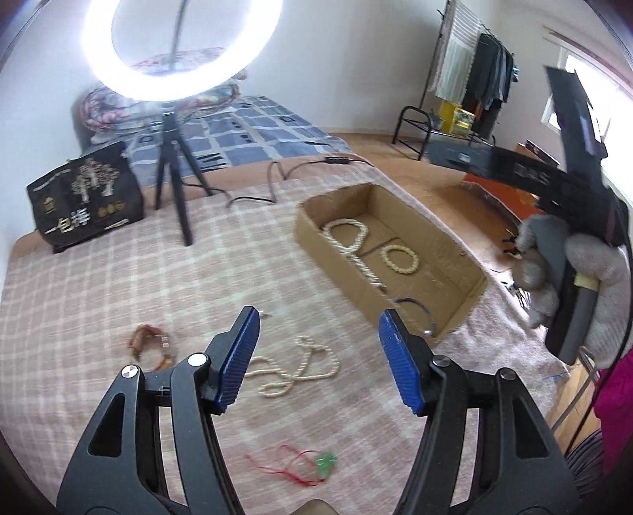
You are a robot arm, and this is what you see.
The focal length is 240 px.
1. What is the true 3D distance from the tripod at <174, 159> to the watch at <148, 345>?
It's about 25.4 centimeters.
2. Depth to the point at <355, 104>, please.
Roughly 169.0 centimeters from the viewpoint.
3. Camera-to-tripod at <174, 159> range?
29.4 centimeters or so.
4. Give the depth of the watch at <148, 345> relative to the camera.
Roughly 21.6 centimeters.
5. Tell me the distance from the viewpoint to the cardboard box at <317, 242>.
Around 31.1 centimeters.
6. Which lies at a shorter distance from the camera: the point at <324, 267> or the point at <516, 294>?
It looks like the point at <324, 267> is nearer.
7. Depth estimate for the point at <416, 234>, please.
It's 37.7 centimeters away.
